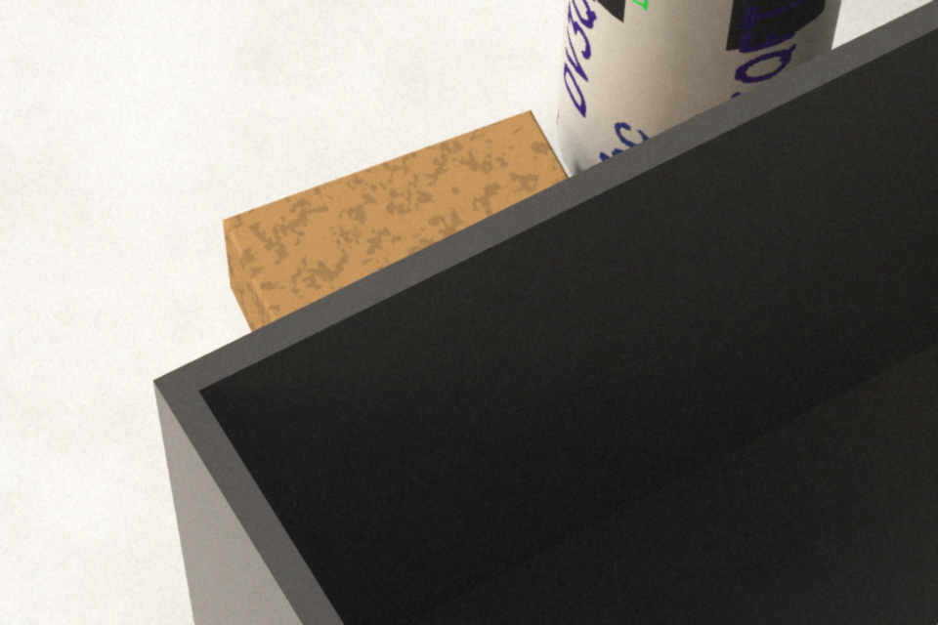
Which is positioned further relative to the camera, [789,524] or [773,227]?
[789,524]

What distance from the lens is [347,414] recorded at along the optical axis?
1.402ft

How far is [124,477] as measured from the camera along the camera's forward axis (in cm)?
52.4

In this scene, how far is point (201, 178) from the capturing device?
1.842 feet

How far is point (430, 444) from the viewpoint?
1.482 feet

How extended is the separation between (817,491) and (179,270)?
136 mm

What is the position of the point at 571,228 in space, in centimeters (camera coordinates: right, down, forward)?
(1.6, -1.3, 41.9)

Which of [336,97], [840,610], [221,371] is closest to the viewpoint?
[221,371]

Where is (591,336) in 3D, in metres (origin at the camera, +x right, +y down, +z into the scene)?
(0.021, 0.004, 0.453)

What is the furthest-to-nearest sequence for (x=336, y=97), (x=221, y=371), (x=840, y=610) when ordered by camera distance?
(x=336, y=97), (x=840, y=610), (x=221, y=371)

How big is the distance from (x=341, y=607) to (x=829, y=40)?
0.14 meters

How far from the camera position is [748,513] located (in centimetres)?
51.9

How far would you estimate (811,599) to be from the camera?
509mm

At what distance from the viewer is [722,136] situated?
42.3 cm

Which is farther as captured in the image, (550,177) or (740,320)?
(550,177)

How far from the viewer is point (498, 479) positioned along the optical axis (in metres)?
0.48

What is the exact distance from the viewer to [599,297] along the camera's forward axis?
1.453 ft

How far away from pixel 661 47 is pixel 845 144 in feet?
0.20

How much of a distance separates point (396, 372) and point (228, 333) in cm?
12.2

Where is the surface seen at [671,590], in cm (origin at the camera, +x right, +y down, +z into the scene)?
(3.8, 5.2, 51.0)

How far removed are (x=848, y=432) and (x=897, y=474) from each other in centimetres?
1.3

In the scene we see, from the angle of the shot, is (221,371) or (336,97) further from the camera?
(336,97)

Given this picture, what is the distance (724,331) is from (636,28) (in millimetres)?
61
